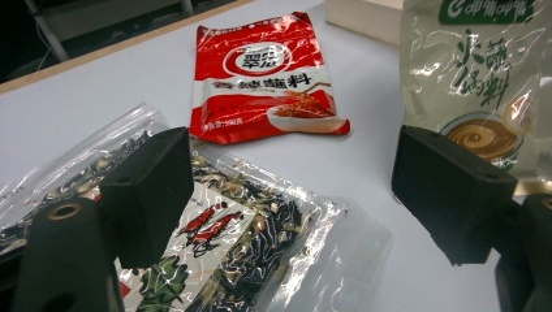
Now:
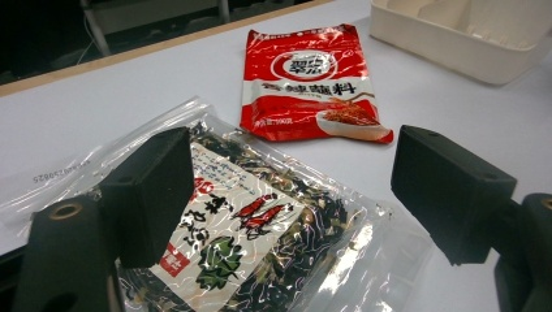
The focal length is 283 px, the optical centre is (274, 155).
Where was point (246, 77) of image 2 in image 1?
[197, 77]
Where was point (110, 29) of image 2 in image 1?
[66, 35]
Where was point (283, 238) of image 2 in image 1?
[232, 251]
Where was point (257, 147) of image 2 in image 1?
[206, 153]
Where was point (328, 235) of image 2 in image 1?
[281, 242]
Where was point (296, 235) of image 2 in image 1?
[246, 246]
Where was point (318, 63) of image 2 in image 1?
[272, 55]
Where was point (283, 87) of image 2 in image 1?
[235, 85]
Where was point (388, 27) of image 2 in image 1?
[343, 12]
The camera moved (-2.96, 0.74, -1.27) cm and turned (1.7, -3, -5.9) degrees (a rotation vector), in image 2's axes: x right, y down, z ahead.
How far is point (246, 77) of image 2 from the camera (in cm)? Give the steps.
In image 1: (197, 77)
Lens distortion: small
Corrected for the turn = (197, 77) rotated by (-1.7, 3, 5.9) degrees = (221, 80)
Parallax in x = 221 - 246 = -25 px
Pixels from centre = 221 - 274 = -53 px
Depth = (focal length * move right - pixels from centre * move ahead) / parallax = (283 * (-2.96) - (-53) * (-1.27)) / (-25) = (-837.68 - 67.31) / (-25) = -904.99 / (-25) = 36.2 cm
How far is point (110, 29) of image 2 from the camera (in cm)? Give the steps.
In image 1: (66, 35)
Lens distortion: small
Corrected for the turn = (66, 35) rotated by (-1.7, 3, 5.9) degrees = (103, 30)
Parallax in x = 103 - 110 = -7 px, too small to triangulate
Depth ≈ 149.5 cm
